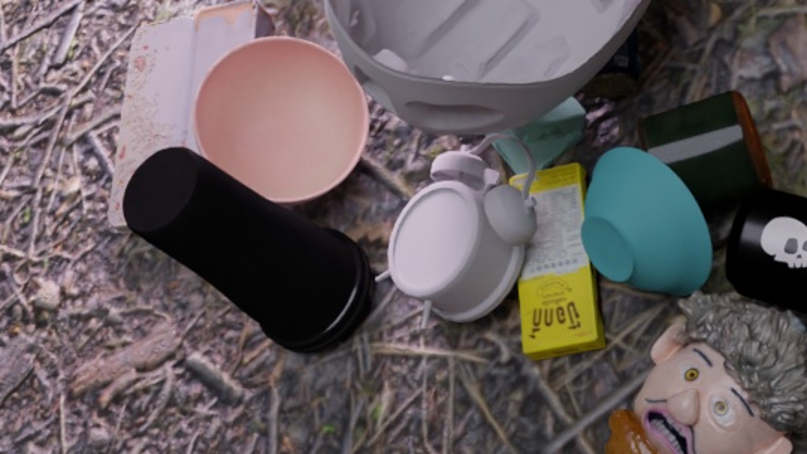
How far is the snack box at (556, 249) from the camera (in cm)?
107.6
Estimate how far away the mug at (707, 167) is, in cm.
103.6
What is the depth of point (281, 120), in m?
1.148
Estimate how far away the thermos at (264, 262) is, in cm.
107.8
